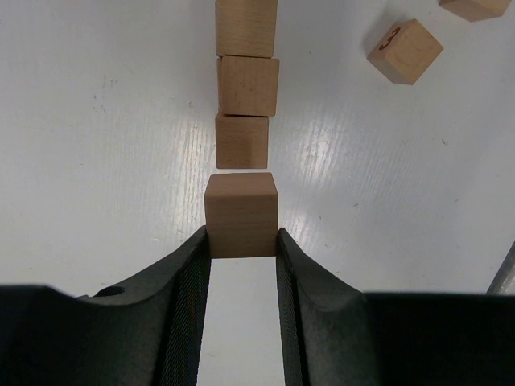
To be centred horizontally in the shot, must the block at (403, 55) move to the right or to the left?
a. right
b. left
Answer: b
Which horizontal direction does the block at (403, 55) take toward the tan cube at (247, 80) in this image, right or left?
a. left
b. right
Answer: a
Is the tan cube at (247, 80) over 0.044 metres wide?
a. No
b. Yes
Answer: a
